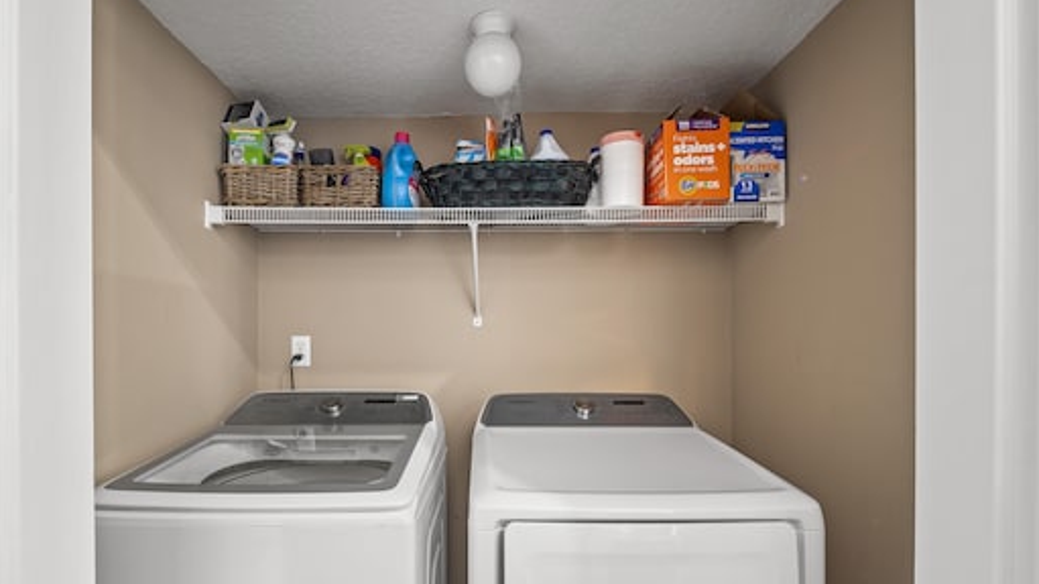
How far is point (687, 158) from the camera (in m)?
2.004
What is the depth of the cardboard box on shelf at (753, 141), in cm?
204.5
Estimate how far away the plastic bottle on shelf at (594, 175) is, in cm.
215.2
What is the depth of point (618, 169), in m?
2.061
